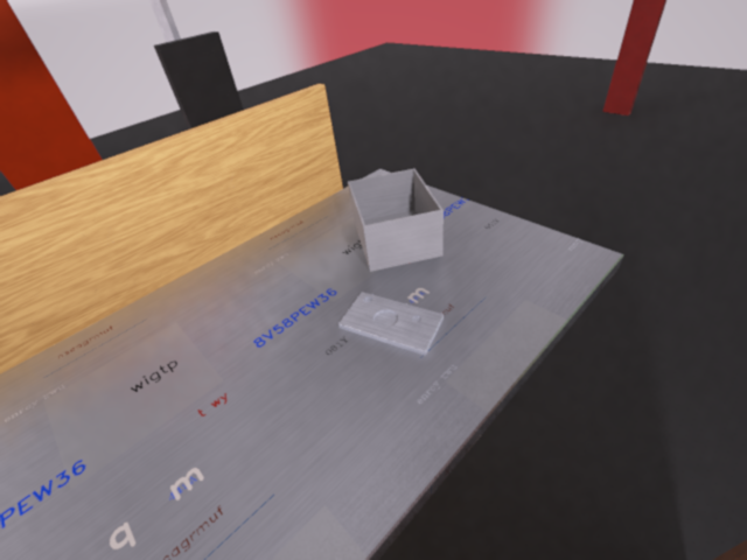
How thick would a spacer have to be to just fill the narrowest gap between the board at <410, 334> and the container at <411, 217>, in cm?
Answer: 5 cm
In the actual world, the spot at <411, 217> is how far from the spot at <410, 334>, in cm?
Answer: 17 cm
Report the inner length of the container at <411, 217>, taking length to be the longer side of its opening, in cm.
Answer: 14 cm
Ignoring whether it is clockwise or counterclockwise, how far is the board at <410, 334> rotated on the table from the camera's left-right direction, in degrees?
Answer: 27°
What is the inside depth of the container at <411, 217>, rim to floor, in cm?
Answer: 8 cm
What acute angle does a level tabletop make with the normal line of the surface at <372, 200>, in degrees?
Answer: 0°
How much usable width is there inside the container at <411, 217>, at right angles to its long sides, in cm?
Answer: 11 cm
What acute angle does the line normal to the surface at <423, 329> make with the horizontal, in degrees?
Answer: 90°
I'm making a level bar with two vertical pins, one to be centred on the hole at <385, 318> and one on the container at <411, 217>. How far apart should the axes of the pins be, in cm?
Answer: 19 cm
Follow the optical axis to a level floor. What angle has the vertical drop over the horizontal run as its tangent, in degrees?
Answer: 41°
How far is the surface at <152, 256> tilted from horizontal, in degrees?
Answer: 90°
